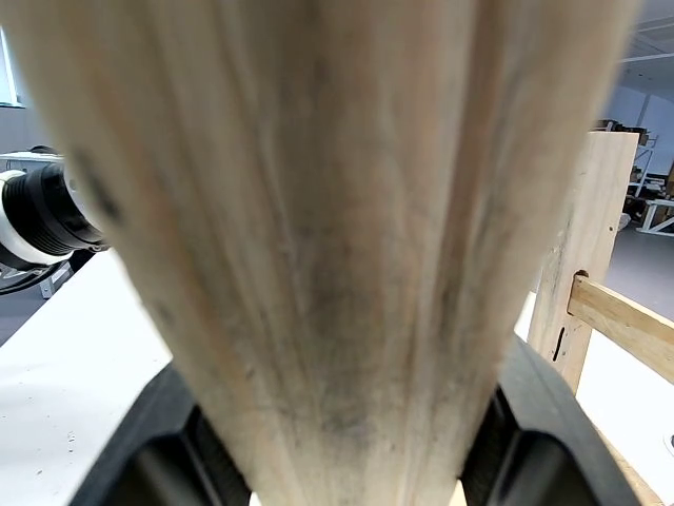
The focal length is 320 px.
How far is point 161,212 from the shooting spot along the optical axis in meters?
0.04

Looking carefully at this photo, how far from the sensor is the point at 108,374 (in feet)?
0.97

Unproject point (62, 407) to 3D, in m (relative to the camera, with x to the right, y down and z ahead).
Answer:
(-0.235, 0.113, 0.260)

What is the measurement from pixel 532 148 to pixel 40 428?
1.168 ft

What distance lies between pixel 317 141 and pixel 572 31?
0.03 meters

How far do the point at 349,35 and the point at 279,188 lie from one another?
0.02 metres

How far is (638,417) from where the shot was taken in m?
0.28

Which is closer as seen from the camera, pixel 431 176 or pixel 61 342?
pixel 431 176

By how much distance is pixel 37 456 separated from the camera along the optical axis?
0.22m

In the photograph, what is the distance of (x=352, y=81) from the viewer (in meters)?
0.04

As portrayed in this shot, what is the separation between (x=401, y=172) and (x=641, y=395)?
0.41 m

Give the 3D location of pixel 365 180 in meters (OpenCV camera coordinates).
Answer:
(0.002, -0.012, 0.044)

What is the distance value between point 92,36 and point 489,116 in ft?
0.17

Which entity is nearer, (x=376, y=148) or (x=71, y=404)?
(x=376, y=148)

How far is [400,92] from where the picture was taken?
0.04 m

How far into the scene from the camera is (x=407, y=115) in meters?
0.04

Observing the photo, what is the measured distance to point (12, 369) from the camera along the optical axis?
0.29m

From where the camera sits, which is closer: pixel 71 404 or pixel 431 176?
pixel 431 176

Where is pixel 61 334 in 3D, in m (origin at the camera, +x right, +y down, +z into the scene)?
(-0.310, 0.071, 0.344)

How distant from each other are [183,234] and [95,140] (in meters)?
0.02

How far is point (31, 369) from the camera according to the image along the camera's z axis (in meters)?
0.29
